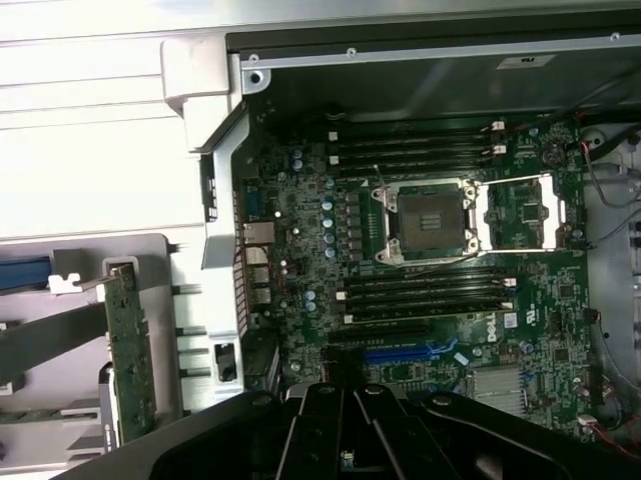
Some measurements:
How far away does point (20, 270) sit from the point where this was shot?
~29.2 cm
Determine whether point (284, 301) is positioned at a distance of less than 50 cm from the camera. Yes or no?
Yes
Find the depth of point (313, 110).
~31.0 cm
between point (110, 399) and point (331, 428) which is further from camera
Point (110, 399)
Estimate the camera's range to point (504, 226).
~35.4 cm
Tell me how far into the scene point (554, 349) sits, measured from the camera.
~35.8 cm
